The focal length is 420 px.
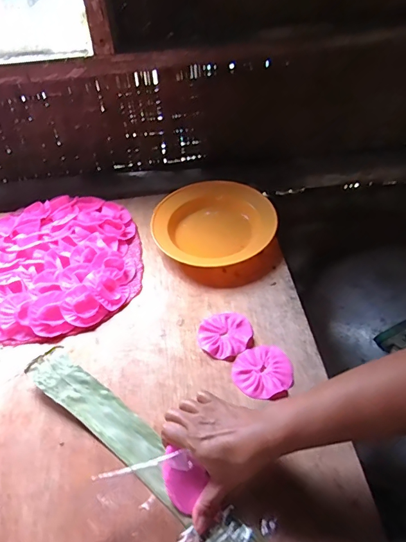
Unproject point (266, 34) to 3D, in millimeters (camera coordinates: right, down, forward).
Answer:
(121, -448, 778)

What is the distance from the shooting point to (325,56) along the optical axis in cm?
80.3

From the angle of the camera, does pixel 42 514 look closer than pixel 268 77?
Yes

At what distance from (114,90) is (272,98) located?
327 millimetres

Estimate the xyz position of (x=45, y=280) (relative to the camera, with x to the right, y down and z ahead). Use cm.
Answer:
(-25.5, 1.6, 67.4)

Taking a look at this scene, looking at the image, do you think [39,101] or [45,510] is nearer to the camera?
[45,510]

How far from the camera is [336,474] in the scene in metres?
0.481

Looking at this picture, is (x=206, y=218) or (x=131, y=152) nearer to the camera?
(x=206, y=218)

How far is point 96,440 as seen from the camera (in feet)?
1.713

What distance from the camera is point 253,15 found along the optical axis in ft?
2.492

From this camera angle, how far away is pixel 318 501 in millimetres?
465

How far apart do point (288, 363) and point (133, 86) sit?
611 millimetres

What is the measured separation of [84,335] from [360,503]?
415 millimetres

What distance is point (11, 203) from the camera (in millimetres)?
898

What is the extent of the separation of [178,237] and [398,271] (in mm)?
418

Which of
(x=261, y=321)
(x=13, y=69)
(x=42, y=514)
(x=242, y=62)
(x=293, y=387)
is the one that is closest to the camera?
(x=42, y=514)

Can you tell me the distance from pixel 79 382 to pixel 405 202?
87.9cm

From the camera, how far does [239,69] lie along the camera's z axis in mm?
828

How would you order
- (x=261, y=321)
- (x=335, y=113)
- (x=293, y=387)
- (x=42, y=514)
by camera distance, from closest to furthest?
(x=42, y=514) → (x=293, y=387) → (x=261, y=321) → (x=335, y=113)

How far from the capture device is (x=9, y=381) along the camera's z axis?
57.9 centimetres

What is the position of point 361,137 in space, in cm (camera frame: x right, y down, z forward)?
(37.2, -31.2, 97.6)

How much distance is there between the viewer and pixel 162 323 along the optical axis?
0.645 meters

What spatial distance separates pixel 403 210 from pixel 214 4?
2.137 feet
